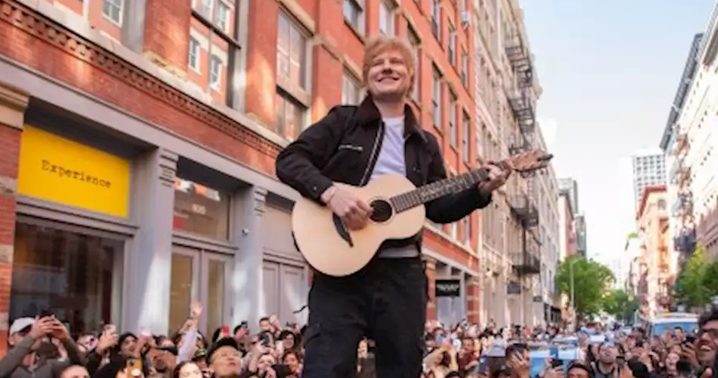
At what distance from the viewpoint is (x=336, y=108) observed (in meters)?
3.75

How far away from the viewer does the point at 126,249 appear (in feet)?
36.7

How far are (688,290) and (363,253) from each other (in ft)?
200

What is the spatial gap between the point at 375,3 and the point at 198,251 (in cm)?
1238

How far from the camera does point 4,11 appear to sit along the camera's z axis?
8.57 m

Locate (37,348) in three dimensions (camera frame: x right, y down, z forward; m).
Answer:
(-3.04, 1.50, 7.04)

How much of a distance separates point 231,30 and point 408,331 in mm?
11918

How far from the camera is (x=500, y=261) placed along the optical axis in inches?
1830

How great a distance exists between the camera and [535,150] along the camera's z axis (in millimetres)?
3773

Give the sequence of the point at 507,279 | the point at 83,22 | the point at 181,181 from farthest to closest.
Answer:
the point at 507,279, the point at 181,181, the point at 83,22

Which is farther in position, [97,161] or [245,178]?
[245,178]

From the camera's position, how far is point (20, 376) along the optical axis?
6429 mm

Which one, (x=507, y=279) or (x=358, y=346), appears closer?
(x=358, y=346)

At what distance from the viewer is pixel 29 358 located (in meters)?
6.90

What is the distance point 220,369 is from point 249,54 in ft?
30.3

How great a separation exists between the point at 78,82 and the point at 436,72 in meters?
22.6

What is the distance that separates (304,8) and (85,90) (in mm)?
8537

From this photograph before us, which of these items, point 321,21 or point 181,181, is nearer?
point 181,181

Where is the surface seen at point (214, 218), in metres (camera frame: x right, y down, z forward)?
(-2.67, 0.55, 13.85)

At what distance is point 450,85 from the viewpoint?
32899mm

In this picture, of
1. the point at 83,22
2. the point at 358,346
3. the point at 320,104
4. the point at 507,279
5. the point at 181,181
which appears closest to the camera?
the point at 358,346

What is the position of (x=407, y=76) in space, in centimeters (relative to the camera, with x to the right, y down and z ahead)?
(24, -55, 369)

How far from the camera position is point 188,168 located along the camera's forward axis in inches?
498
